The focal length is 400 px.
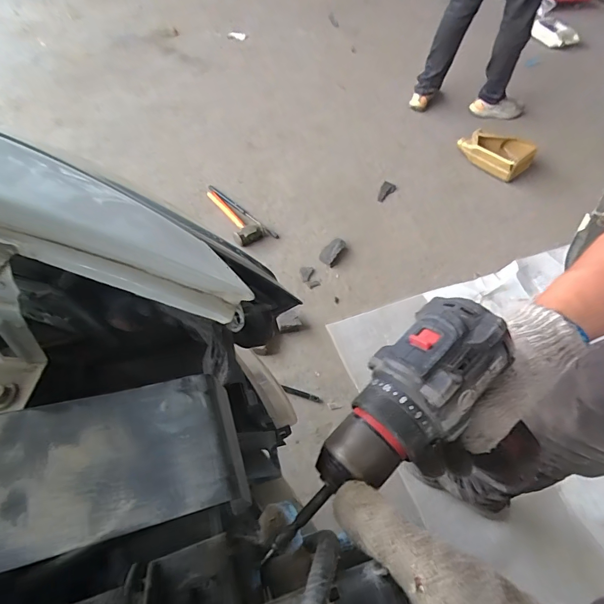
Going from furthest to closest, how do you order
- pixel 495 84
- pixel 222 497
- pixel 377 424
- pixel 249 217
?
1. pixel 495 84
2. pixel 249 217
3. pixel 377 424
4. pixel 222 497

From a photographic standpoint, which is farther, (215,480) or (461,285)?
(461,285)

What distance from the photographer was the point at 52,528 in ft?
0.481

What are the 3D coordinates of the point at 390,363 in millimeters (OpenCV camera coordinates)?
(53, 36, 237)

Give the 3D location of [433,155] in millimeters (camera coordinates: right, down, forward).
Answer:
(624, -694, 1890)

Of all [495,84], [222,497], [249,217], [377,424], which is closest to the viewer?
[222,497]

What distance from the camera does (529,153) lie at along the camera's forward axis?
1.752 meters

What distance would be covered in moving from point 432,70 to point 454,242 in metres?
0.997

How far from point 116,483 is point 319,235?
1.360m

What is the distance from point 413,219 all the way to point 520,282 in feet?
1.556

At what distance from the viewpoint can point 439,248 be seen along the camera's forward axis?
60.29 inches

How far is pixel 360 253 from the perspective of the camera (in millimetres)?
1463

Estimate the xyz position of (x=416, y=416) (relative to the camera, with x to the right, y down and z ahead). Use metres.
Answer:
(0.063, 0.063, 0.220)

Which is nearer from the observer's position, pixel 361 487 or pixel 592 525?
pixel 361 487

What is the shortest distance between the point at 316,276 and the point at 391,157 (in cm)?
85.4

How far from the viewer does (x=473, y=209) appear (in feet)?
5.500

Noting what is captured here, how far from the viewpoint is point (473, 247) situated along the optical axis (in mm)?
1532

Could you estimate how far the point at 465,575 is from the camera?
0.593ft

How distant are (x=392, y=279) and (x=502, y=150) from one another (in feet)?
3.170

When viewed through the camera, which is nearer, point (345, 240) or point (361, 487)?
point (361, 487)

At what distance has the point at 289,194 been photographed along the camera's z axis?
161.0cm

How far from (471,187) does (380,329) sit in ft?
2.821

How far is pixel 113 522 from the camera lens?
15.3cm
